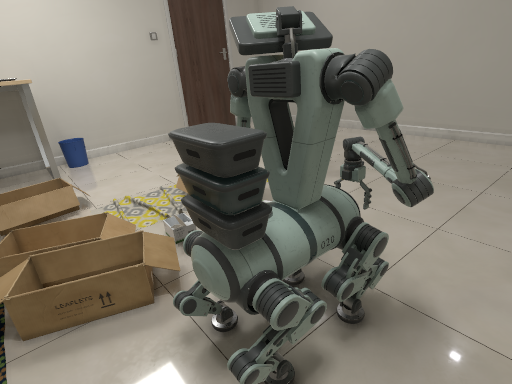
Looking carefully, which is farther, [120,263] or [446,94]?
[446,94]

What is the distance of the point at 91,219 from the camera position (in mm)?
1629

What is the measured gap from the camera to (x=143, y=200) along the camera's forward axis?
2.24 metres

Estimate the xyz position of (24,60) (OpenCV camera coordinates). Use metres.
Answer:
(-2.236, -1.270, 2.999)

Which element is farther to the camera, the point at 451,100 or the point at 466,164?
the point at 451,100

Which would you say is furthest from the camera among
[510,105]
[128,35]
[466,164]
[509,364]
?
[128,35]

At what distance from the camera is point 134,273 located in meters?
1.16

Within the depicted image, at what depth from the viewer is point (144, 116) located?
3.84 m

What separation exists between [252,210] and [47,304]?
2.895 ft

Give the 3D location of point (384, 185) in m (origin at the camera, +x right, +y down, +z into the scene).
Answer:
(0.876, -0.044, 2.116)

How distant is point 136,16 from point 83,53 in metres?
0.74

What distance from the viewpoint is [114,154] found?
365.3cm

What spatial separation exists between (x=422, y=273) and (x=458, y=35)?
2511 millimetres

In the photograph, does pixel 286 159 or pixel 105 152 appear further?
pixel 105 152

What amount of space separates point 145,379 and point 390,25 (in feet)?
11.74

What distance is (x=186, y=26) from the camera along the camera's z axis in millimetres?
3893

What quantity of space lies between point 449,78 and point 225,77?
2.77 m

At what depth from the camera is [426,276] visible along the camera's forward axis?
1.24 m

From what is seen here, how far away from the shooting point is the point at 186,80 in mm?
4065

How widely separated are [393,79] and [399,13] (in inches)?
24.06

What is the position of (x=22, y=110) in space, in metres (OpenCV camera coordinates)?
(-2.318, -0.809, 3.083)

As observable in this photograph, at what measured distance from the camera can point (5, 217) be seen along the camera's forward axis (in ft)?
6.12

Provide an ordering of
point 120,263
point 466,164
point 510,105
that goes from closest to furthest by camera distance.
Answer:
point 120,263 → point 466,164 → point 510,105
